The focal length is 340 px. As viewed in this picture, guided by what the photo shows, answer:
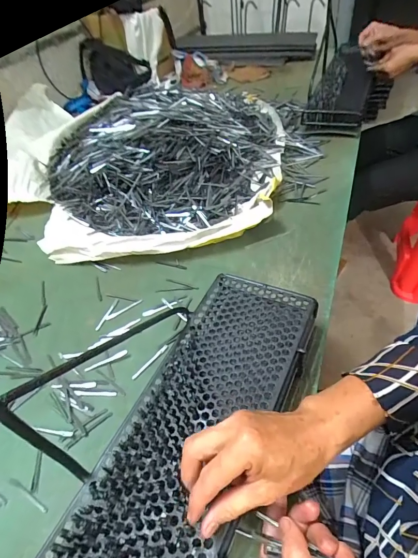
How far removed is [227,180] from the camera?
76.8 cm

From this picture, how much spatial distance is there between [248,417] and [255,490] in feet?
0.176

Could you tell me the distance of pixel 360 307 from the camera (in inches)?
50.21

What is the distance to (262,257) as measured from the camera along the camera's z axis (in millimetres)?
622

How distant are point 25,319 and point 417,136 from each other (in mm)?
1096

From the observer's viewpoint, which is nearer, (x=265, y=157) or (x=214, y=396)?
(x=214, y=396)

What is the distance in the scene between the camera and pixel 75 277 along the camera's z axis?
25.90 inches

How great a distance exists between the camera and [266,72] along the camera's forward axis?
4.452 ft

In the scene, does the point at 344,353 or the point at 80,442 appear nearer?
the point at 80,442

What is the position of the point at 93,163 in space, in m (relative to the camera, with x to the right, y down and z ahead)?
(-0.269, -0.271, 0.787)

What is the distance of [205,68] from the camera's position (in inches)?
54.78

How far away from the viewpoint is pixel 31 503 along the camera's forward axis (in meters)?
0.390

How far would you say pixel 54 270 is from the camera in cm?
67.6

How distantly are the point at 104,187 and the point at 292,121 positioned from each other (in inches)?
24.33

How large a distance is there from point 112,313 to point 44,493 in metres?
0.267

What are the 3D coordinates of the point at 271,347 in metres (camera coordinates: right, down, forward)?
(0.075, 0.082, 0.406)

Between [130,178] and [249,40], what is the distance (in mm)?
1127

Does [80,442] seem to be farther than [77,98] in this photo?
No

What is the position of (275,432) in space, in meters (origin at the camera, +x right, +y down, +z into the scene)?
(0.053, 0.123, 0.270)

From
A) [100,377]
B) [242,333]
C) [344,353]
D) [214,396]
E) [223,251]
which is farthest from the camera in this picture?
[344,353]

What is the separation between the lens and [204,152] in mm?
797

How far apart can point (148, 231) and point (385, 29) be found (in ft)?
3.049

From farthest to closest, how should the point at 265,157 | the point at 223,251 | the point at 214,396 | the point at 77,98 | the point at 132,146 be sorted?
the point at 77,98 > the point at 265,157 > the point at 132,146 > the point at 223,251 > the point at 214,396
